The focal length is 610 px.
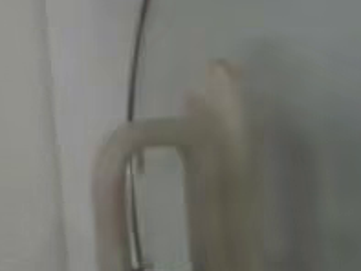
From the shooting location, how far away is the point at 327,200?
0.216m

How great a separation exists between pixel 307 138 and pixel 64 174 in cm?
32.5

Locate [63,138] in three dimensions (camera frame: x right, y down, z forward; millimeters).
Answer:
(-99, 2, 507)

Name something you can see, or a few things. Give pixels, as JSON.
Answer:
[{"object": "handle", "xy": [176, 178]}]

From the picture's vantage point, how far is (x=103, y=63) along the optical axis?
392 millimetres

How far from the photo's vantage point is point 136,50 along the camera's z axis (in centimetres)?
34.3

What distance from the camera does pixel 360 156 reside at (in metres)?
0.201

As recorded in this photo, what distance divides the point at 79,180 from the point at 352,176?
0.305 m

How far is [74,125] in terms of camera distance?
0.469 meters

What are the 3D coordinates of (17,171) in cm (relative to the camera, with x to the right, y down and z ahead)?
(-14.2, 3.1, 51.6)

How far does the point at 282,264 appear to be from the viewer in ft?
0.884

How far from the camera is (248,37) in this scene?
0.833ft

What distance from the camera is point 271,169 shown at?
267mm
